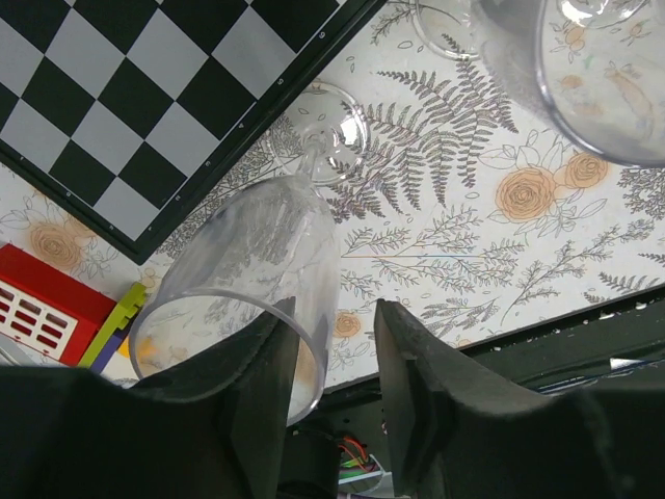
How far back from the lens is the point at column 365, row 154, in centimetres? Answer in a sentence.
In camera coordinates, the point at column 365, row 154 has a depth of 30.2 cm.
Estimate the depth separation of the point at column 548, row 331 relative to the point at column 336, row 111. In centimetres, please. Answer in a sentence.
Depth-wise, the point at column 548, row 331 exceeds the point at column 336, row 111 by 7.2 cm.
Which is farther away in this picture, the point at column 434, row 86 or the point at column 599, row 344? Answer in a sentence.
From the camera's viewpoint, the farther of the point at column 434, row 86 and the point at column 599, row 344 is the point at column 599, row 344.
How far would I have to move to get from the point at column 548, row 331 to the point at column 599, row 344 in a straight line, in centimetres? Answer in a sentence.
Measured point to point, the point at column 548, row 331 and the point at column 599, row 344 are 4.4 cm apart.
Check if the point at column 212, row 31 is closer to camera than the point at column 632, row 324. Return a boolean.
True
